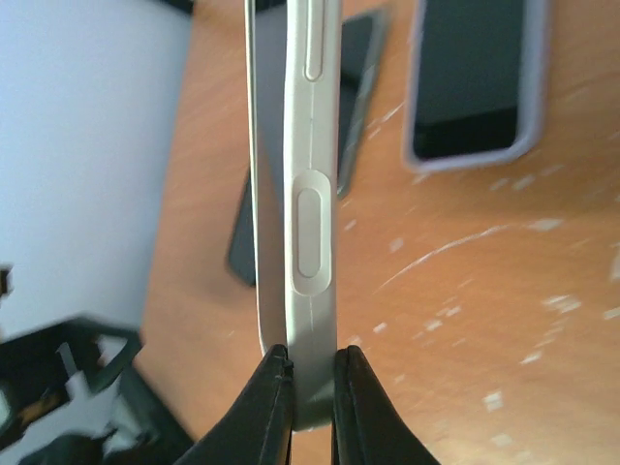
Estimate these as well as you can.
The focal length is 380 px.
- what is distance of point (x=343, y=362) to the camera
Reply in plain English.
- The camera is separated from point (x=343, y=362) by 8.0 centimetres.
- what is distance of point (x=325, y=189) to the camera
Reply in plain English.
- The camera is separated from point (x=325, y=189) by 7.8 centimetres.
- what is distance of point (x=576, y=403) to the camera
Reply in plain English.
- The camera is separated from point (x=576, y=403) by 16.0 centimetres.
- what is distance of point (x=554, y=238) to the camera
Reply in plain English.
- The camera is separated from point (x=554, y=238) by 17.6 centimetres.
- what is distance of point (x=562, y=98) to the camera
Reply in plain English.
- The camera is separated from point (x=562, y=98) by 18.2 centimetres.
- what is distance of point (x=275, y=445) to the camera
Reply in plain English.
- The camera is separated from point (x=275, y=445) by 5.7 centimetres.
